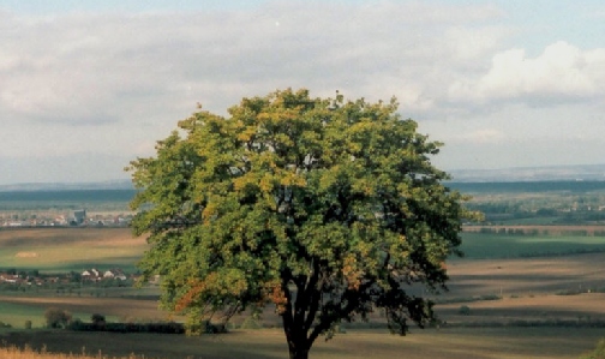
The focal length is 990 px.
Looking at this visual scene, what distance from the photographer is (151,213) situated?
4127cm

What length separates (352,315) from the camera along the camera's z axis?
45.4 meters

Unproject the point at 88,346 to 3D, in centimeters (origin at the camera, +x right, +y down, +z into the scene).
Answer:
(-1492, 1162, 6936)

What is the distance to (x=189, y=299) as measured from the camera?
1563 inches

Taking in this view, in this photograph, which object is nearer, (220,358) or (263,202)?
(263,202)

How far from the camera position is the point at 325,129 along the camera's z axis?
42.6m

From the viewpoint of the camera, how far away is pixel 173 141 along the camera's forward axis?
1703 inches

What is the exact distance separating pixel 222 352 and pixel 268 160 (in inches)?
1439

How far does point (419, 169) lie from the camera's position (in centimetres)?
4287

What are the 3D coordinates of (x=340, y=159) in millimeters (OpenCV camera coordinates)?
(1566, -844, 41148)

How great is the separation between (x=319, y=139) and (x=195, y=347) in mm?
36066

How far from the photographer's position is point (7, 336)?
7052 centimetres

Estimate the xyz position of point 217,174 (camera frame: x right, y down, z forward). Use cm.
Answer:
(-350, -20, 4115)

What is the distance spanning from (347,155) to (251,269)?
6434mm

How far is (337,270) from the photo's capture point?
133 feet

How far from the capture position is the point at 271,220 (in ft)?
129

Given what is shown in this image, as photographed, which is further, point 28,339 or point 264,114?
point 28,339

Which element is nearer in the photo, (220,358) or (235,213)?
(235,213)

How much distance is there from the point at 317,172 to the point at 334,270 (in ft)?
13.6

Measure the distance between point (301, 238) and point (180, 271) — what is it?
503 cm

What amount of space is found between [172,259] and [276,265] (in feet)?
15.5
